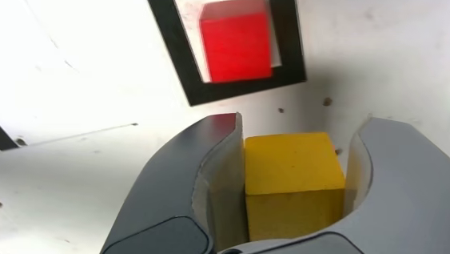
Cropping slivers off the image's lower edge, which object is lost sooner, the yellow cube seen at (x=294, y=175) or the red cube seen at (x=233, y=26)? The yellow cube.
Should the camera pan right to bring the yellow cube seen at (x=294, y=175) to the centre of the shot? Yes.
